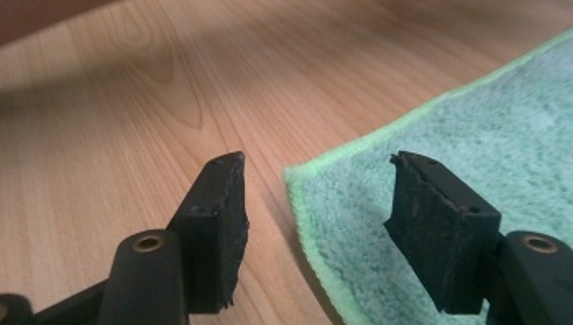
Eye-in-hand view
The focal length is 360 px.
Compute the depth of the spot at <289, 302> in camera coordinates. In cm, please. Number only. 11.1
which one is more distant the spot at <432, 284> or the spot at <385, 253> spot at <385, 253>
Tell me how far into the scene the spot at <137, 217> sits, measured from the camera. In cm, please. Number only. 13.7
Looking at this photo, what's the depth of the spot at <91, 109> in cm? Number only. 17.8
Judging from the image, how far is the spot at <385, 253> from the spot at <91, 109> in cm? Number only. 15.5
